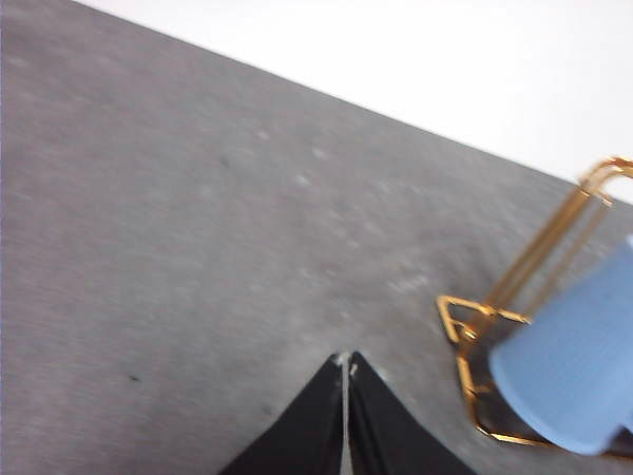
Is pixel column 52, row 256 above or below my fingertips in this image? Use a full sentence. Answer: In the image, pixel column 52, row 256 is above the fingertips.
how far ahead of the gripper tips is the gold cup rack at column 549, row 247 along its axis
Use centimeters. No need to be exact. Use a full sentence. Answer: The forward offset of the gold cup rack at column 549, row 247 from the gripper's fingertips along the gripper's axis is 18 centimetres.
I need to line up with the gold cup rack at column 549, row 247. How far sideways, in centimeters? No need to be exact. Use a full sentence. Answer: The lateral move that lines the hand up with the gold cup rack at column 549, row 247 is 13 centimetres right.
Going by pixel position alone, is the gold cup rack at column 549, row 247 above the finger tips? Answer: Yes.
